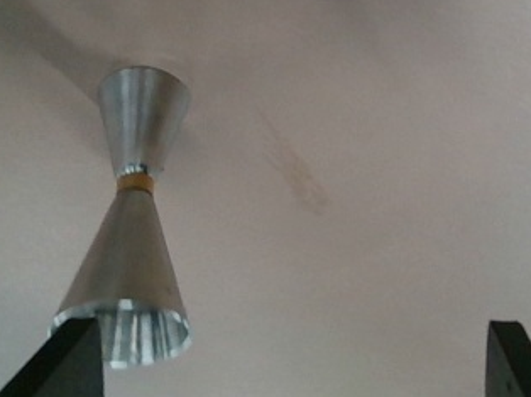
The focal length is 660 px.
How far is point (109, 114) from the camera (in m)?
0.29
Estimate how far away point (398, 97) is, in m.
0.32
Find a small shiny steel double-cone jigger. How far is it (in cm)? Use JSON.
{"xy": [124, 288], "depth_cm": 21.5}
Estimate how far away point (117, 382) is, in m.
0.53
